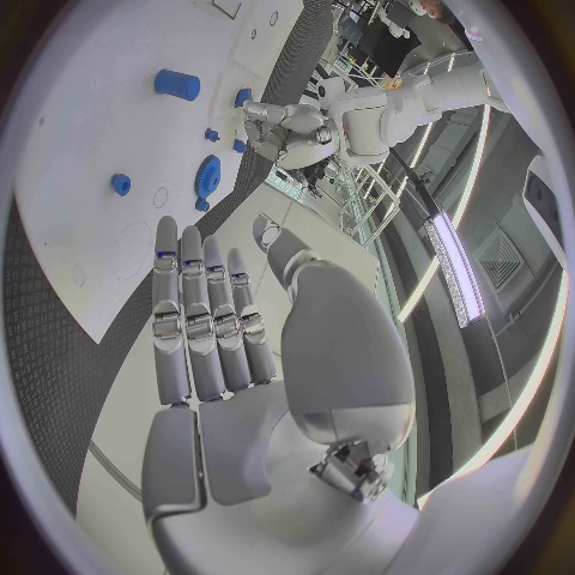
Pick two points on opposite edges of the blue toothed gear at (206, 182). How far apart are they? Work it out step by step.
Real size ~ 6.4 cm
Opposite edges: (202, 199), (213, 155)
Size in pixels = sqrt((213 - 202)**2 + (199 - 155)**2) = 45 px
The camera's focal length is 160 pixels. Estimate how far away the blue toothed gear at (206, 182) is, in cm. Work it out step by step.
Depth = focal length * real size / size in pixels = 160 * 6.4 / 45 = 22.8 cm
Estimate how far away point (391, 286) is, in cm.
210.1
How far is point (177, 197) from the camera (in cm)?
19.8
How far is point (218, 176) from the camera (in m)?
0.252
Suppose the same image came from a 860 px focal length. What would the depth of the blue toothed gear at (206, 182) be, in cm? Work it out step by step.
Depth = focal length * real size / size in pixels = 860 * 6.4 / 45 = 122.3 cm
